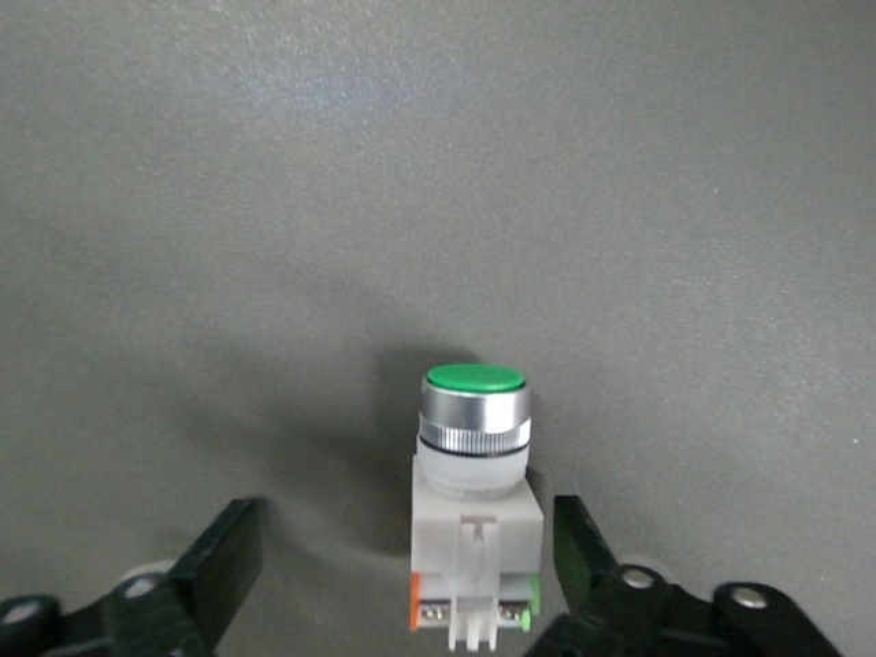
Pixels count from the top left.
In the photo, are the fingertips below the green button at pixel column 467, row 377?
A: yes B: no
A
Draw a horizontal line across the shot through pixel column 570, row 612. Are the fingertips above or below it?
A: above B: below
A
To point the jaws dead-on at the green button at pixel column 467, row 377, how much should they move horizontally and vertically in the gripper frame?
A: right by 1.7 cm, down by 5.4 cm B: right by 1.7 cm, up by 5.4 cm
B
